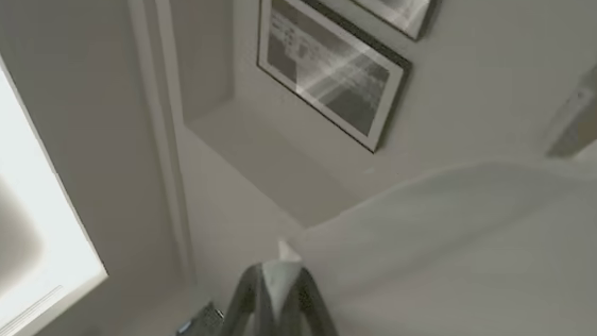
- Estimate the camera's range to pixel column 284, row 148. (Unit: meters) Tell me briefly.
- Roughly 2.32 m.
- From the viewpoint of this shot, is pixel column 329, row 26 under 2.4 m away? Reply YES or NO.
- YES
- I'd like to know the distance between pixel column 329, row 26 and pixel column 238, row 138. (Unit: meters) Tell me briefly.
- roughly 0.77 m
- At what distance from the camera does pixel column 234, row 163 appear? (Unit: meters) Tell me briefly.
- It's roughly 2.26 m from the lens.
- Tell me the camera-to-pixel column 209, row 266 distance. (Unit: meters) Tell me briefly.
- It's roughly 3.19 m from the lens.
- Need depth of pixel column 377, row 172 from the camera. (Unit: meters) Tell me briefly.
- It's about 2.07 m away.
